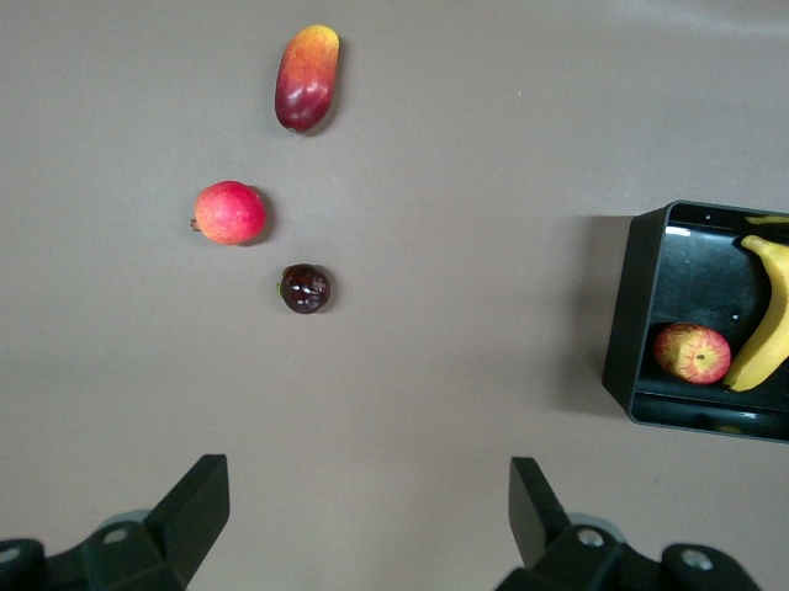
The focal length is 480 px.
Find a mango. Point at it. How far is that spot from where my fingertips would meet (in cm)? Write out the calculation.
Where the fingertips would meet: pixel (368, 481), depth ≈ 16.4 cm
Mango: pixel (308, 67), depth ≈ 53.0 cm
Forward = object depth − fingertip depth = 53.0 − 16.4 = 36.6 cm
Right of the fingertips ≈ -9.0 cm
Down from the fingertips ≈ -32.3 cm
Straight-line distance = √(forward² + right² + down²) = √(36.6² + (-9.0)² + (-32.3)²) = 49.6 cm
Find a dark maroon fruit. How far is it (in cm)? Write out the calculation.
Location: (305, 288)
Edge pixels: (279, 288), (329, 288)
Size in pixels = 329 − 279 = 50 px
Physical size ≈ 6.0 cm
Distance = focal length × physical size / size in pixels = 480 × 6.0 / 50 = 57.6 cm
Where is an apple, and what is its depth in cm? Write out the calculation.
Location: (692, 351)
Edge pixels: (679, 377), (705, 326)
Size in pixels = √((705 − 679)² + (377 − 326)²) = 57 px
Physical size ≈ 6.4 cm
Distance = focal length × physical size / size in pixels = 480 × 6.4 / 57 = 53.9 cm
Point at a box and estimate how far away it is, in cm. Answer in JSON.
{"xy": [688, 271], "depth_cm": 59.1}
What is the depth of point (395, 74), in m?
0.58
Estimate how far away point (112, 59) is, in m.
0.59
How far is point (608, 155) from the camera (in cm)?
58.0
